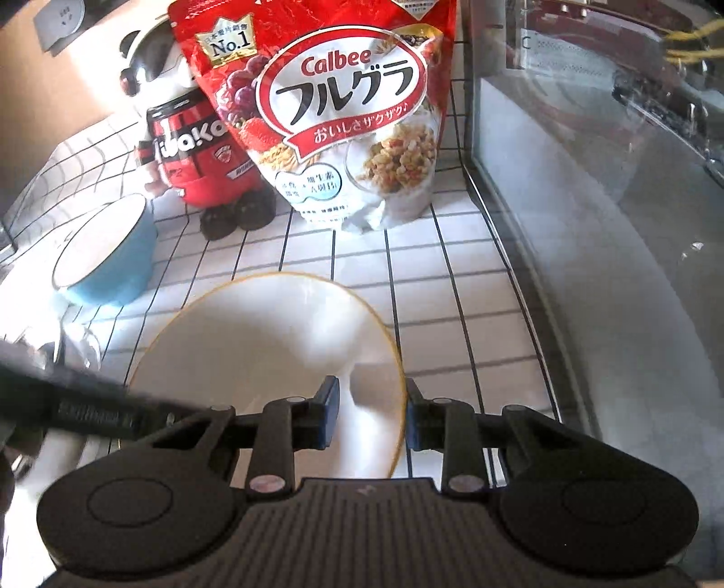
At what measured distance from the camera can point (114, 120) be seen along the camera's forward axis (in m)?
0.299

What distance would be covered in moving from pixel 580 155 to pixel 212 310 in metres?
0.206

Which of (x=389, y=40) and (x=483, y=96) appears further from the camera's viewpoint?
(x=483, y=96)

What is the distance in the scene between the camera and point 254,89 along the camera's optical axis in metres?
0.208

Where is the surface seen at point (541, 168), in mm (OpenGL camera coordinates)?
(106, 83, -172)

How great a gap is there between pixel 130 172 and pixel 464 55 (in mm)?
423

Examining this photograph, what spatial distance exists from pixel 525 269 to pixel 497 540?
0.200 m

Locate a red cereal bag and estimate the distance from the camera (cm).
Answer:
[344,113], 23.4 cm

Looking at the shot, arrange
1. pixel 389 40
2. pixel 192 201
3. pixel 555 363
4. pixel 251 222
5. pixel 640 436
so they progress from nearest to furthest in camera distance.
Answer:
pixel 640 436
pixel 555 363
pixel 389 40
pixel 192 201
pixel 251 222

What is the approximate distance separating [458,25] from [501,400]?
0.994 ft

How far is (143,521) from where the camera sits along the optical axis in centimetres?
3.8

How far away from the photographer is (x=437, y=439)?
90 mm

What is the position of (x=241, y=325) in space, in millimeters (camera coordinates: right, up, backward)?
(-68, -11, -173)

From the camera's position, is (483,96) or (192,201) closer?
(483,96)

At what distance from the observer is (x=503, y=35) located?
20.4 centimetres

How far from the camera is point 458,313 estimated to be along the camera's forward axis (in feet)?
0.791

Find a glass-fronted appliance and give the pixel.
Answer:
(611, 204)

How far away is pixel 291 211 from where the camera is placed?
35.0 cm

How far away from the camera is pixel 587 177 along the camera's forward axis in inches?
4.96
